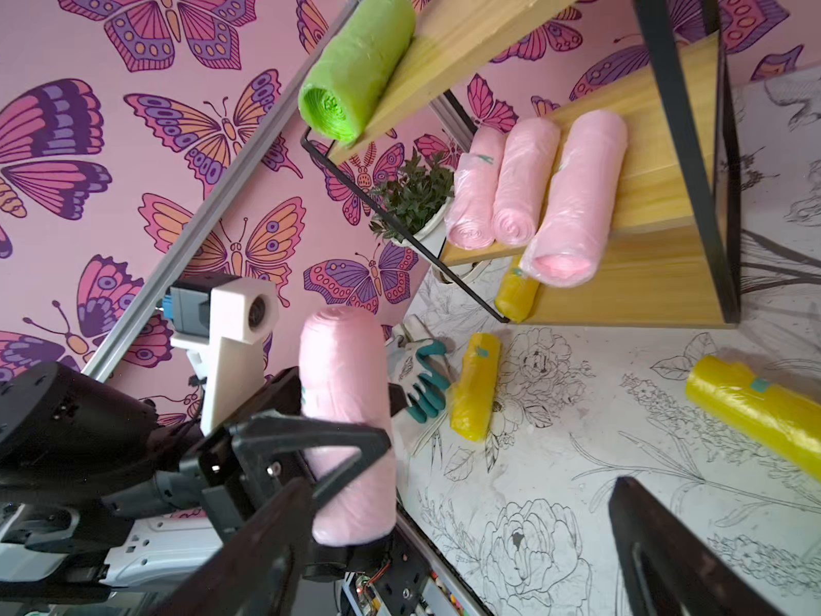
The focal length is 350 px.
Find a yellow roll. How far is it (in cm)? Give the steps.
Pixel: (516, 291)
Opposite edges: (500, 286), (535, 299)
Apparent size = √((535 − 500)² + (299 − 286)²) = 37 px
Actual size ≈ 5.6 cm
Distance = focal length × actual size / apparent size = 350 × 5.6 / 37 = 53.0 cm
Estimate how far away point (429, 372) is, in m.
0.573
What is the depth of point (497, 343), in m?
0.523
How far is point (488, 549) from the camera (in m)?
0.411
